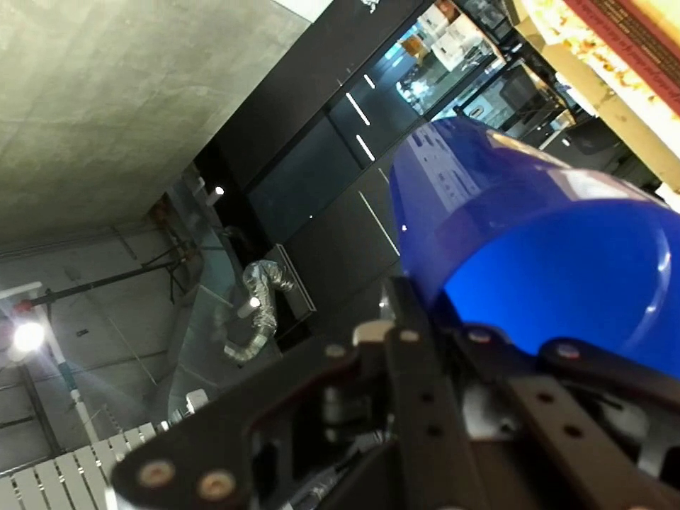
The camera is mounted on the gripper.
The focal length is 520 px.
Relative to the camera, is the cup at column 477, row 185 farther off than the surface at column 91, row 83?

no

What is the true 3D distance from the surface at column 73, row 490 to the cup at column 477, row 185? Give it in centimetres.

357

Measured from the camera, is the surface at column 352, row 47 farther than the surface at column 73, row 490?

yes

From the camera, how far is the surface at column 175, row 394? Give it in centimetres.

437

